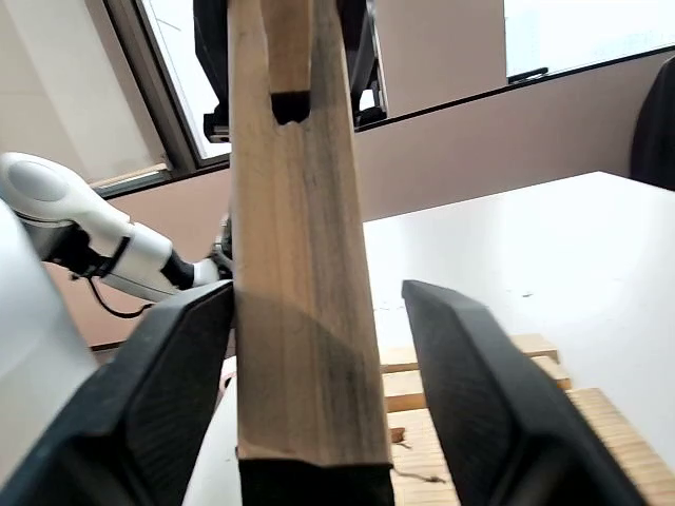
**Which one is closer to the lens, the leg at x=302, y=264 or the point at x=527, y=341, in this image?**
the leg at x=302, y=264

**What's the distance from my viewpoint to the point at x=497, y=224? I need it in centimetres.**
66.7 centimetres

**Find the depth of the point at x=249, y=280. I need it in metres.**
0.093 metres

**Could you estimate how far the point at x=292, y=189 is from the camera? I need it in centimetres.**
9.7 centimetres

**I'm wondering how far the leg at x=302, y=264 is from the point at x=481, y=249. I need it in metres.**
0.571 metres

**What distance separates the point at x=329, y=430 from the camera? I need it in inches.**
3.2 inches

